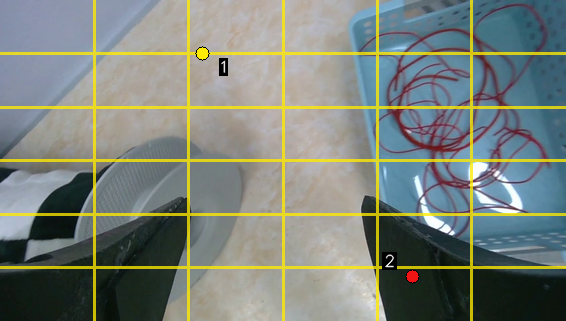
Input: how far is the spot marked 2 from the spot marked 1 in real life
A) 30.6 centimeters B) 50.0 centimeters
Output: B) 50.0 centimeters
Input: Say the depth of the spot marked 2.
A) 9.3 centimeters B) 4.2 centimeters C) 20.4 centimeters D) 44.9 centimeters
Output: A) 9.3 centimeters
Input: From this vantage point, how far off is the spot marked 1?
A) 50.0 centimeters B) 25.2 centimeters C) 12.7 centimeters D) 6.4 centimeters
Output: A) 50.0 centimeters
